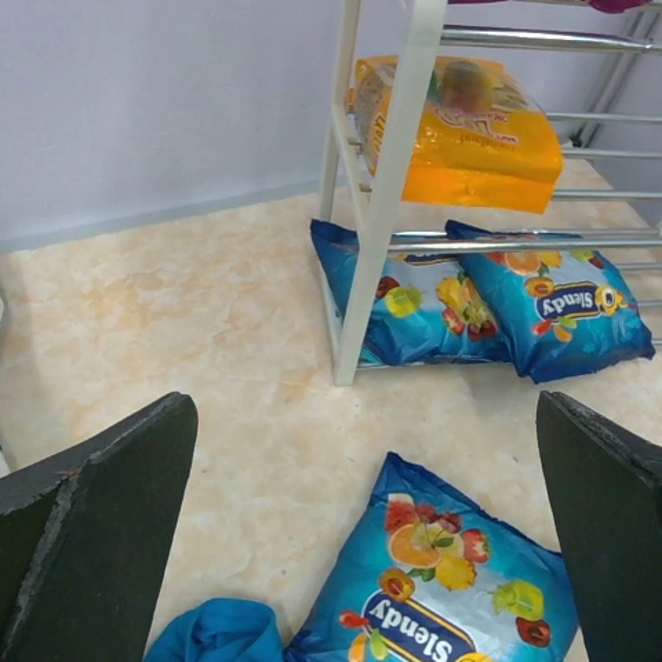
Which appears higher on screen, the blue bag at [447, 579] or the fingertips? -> the fingertips
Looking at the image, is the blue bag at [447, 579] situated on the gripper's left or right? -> right
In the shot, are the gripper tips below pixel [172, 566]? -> no
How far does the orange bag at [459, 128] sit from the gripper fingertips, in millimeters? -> about 318 mm
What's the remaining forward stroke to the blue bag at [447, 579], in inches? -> about 2.6 in
